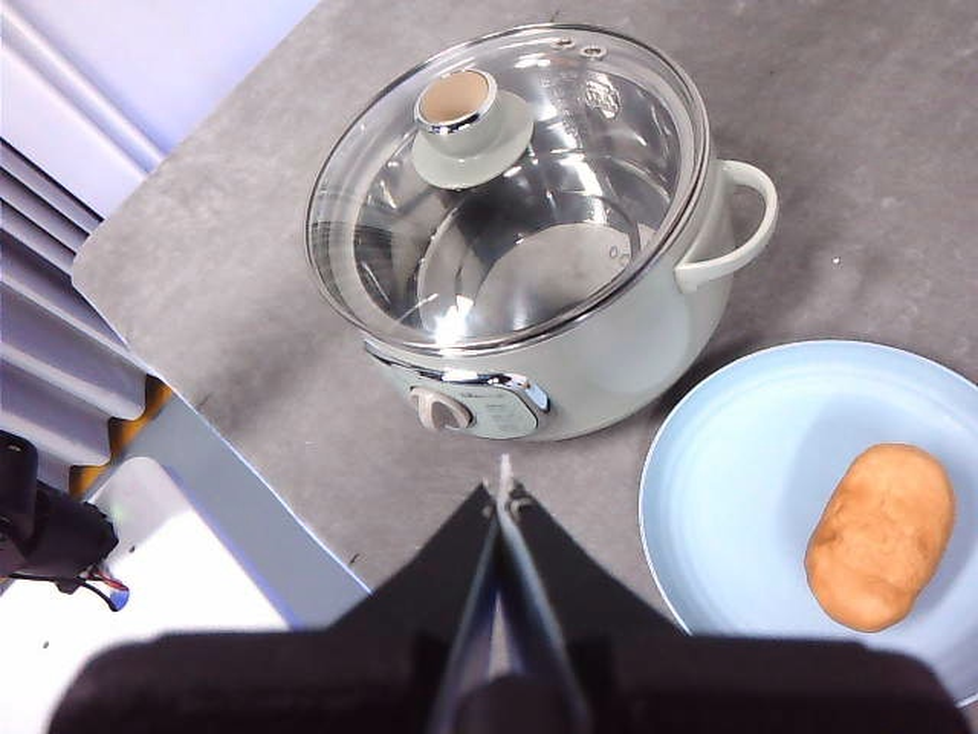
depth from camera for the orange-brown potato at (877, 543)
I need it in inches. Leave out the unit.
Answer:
12.4
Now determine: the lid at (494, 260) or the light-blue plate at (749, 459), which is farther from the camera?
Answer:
lid
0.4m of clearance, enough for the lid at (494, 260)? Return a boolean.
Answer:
True
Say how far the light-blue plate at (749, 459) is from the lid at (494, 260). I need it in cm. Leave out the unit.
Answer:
23.1
